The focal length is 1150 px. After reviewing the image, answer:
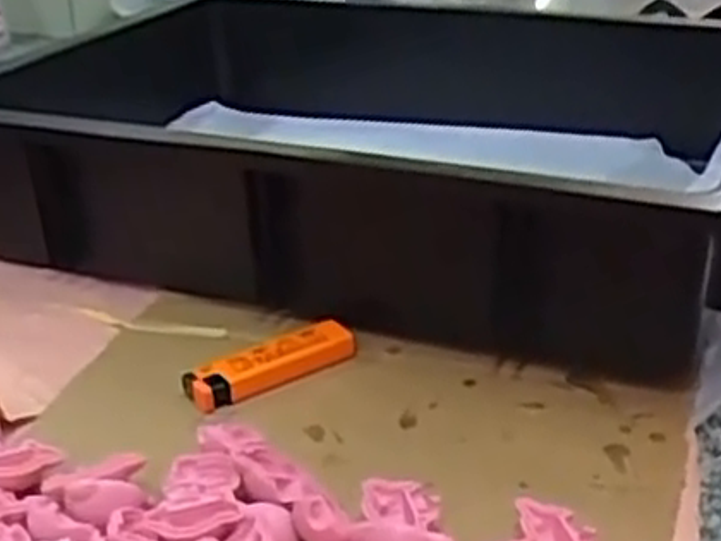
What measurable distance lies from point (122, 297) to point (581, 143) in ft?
1.107

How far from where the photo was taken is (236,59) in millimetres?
837

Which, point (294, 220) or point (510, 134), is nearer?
point (294, 220)

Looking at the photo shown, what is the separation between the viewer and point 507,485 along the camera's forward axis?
462 millimetres

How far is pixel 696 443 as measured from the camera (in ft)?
1.600

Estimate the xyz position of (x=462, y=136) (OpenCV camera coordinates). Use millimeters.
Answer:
(72, -94, 808)

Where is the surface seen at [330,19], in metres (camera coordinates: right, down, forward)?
(-0.021, -0.175, 0.820)

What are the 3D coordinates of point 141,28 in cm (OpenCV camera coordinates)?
(-14.1, -15.7, 76.6)

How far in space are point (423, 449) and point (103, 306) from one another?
19.7cm

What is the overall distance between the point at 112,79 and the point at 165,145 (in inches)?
8.87

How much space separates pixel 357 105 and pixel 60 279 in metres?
0.269

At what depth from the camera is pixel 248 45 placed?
2.675 feet

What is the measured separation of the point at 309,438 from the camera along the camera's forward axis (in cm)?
49.0

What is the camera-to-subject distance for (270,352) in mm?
530

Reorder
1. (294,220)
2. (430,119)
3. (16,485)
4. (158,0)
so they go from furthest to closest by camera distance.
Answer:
(158,0) → (430,119) → (294,220) → (16,485)

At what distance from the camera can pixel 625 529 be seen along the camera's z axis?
432 mm

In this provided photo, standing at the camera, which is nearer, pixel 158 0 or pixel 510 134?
pixel 510 134

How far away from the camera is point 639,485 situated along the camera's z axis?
0.455 meters

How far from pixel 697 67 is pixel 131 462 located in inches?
17.79

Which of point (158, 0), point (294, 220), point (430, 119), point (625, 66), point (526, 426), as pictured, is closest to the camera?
point (526, 426)

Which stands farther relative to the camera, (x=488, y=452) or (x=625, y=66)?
(x=625, y=66)

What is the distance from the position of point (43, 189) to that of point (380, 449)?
24.9cm

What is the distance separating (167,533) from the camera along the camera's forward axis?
40.8 centimetres
